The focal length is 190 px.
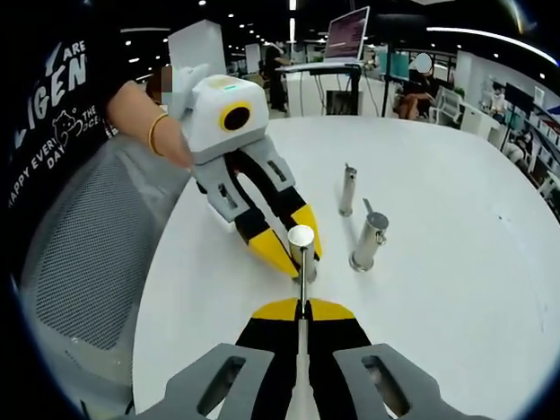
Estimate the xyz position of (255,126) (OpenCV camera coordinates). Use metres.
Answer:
(-0.022, -0.073, 0.154)

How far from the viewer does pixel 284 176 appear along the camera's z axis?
17.7cm

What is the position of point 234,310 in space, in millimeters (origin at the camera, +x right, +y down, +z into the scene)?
(-45, 96, 162)

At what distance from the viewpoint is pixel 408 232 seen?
19.6 centimetres

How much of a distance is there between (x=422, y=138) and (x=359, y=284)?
0.49 metres

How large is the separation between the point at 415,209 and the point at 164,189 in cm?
43.0

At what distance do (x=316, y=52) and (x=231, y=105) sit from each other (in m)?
4.79

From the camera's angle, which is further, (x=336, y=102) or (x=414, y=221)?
(x=336, y=102)

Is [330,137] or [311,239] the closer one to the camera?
[311,239]

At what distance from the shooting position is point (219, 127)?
0.13 meters

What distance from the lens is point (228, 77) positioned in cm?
12.7

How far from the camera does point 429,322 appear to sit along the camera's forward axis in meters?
0.12

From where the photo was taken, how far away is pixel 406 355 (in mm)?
101

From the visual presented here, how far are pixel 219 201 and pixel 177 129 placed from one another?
4.39 inches

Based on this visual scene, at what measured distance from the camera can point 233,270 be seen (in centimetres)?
19.4

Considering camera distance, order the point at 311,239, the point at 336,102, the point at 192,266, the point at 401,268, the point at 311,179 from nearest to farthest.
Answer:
the point at 311,239, the point at 401,268, the point at 192,266, the point at 311,179, the point at 336,102

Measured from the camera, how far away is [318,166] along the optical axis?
32.0cm

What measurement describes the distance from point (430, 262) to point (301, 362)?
0.17 metres

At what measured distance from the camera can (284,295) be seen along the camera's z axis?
168mm

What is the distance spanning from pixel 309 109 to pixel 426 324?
217.1cm

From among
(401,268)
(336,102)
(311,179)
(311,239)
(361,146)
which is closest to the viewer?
(311,239)

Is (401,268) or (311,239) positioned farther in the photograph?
(401,268)

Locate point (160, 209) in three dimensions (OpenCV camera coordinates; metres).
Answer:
(-0.225, -0.002, 0.305)
